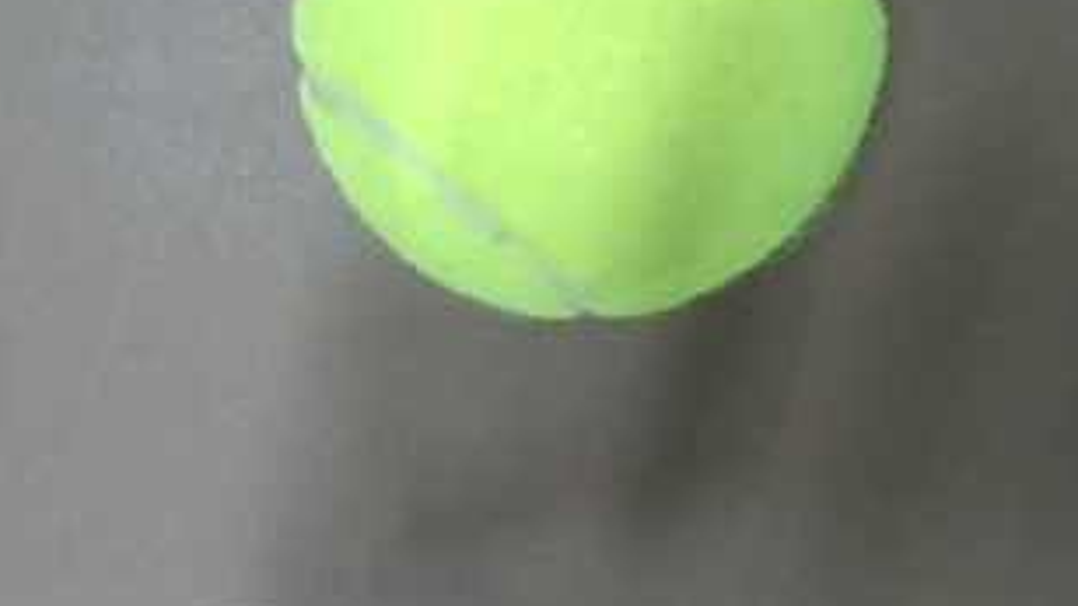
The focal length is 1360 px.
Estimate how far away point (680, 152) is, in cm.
12.8
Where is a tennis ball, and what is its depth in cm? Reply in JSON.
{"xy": [593, 15], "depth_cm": 12.3}
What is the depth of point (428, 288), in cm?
18.6
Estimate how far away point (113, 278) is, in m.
0.193
